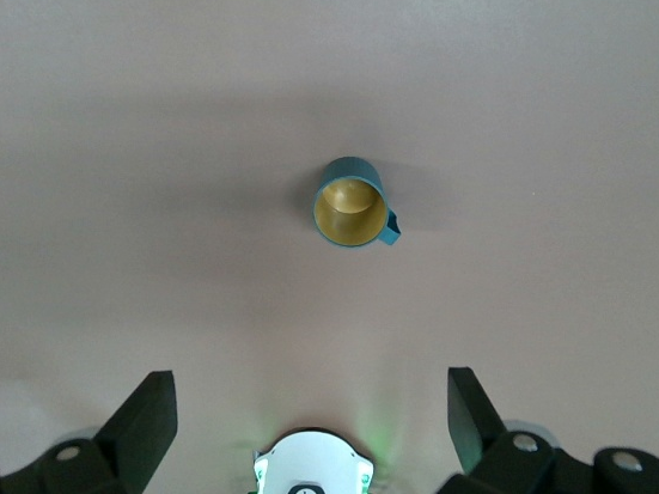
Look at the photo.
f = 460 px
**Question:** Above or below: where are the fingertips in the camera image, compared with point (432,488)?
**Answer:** above

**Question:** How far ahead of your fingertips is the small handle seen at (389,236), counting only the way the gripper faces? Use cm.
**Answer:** 35.4

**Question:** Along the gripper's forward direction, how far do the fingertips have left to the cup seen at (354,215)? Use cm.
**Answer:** 41.0

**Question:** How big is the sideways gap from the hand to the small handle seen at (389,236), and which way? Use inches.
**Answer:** 2.6 right

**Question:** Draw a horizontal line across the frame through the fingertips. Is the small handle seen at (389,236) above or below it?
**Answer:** above

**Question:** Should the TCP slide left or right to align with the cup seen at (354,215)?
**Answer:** right

